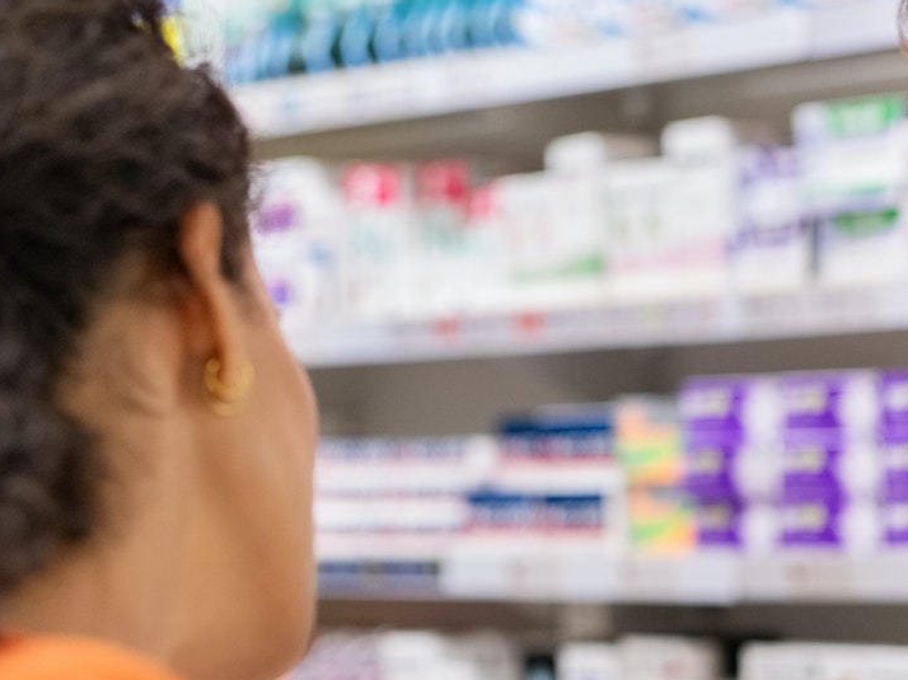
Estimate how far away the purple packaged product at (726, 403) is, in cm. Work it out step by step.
Endpoints: (678, 408), (774, 406)
Physical span: about 15.3 cm
Span in pixels = sqrt((774 - 678)^2 + (408 - 406)^2) = 96 px
Focal length: about 2170 px
Distance = focal length * physical span / span in pixels = 2170 * 15.3 / 96 = 345.8 cm
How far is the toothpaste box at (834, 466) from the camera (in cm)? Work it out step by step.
Endpoints: (778, 466), (878, 466)
Physical span: about 15.3 cm
Span in pixels = 878 - 778 = 100 px
Distance = focal length * physical span / span in pixels = 2170 * 15.3 / 100 = 332.0 cm
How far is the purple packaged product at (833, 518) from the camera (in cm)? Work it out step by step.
Endpoints: (775, 513), (877, 513)
Physical span: about 15.6 cm
Span in pixels = 877 - 775 = 102 px
Distance = focal length * physical span / span in pixels = 2170 * 15.6 / 102 = 331.9 cm
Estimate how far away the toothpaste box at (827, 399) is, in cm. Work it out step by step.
Endpoints: (778, 402), (876, 402)
Physical span: about 14.9 cm
Span in pixels = 876 - 778 = 98 px
Distance = focal length * physical span / span in pixels = 2170 * 14.9 / 98 = 329.9 cm
